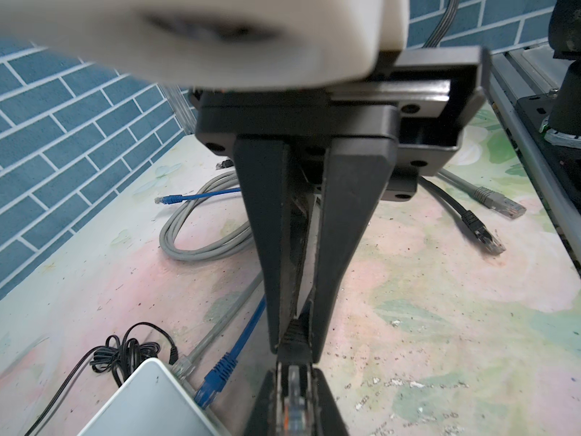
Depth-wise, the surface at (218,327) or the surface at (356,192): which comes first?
surface at (356,192)
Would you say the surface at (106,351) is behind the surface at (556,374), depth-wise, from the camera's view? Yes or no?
Yes.
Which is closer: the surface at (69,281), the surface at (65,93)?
surface at (69,281)
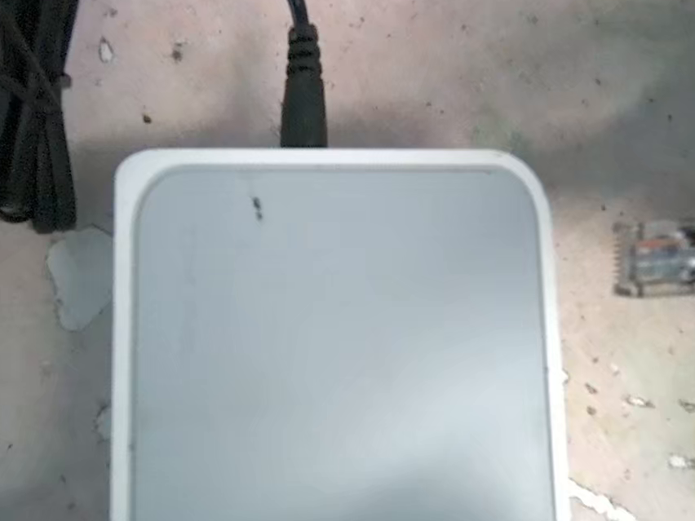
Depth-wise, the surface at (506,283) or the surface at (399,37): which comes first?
surface at (506,283)
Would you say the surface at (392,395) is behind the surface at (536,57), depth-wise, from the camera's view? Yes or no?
No.
